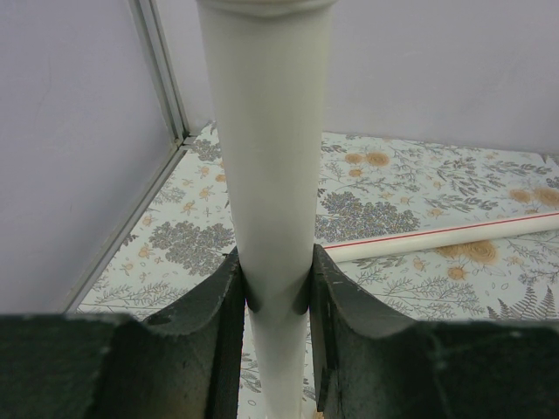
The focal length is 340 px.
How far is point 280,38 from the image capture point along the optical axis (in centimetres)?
5.8

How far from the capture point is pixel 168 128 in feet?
2.219

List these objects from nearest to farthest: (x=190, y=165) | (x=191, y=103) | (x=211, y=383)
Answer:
(x=211, y=383), (x=190, y=165), (x=191, y=103)

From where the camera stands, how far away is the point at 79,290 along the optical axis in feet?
1.528

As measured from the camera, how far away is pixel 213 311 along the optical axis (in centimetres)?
7.9

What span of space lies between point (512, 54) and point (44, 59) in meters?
0.625

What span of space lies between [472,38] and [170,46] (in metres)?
0.483

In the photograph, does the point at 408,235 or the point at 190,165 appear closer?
the point at 408,235

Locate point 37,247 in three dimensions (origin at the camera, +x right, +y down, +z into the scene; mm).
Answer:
(-303, 45, 415)

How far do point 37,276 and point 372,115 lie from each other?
0.559 meters

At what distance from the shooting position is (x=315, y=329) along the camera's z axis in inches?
4.49

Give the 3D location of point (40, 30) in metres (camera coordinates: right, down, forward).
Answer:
(-0.278, -0.204, 0.385)

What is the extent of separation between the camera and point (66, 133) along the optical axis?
439 millimetres

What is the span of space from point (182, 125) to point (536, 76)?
23.98 inches

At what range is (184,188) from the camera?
547 millimetres

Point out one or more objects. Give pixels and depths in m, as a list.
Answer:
- upright pipe (271, 131): 0.070 m

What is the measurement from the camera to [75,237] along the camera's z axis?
1.552ft

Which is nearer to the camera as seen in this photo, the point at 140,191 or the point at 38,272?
the point at 38,272
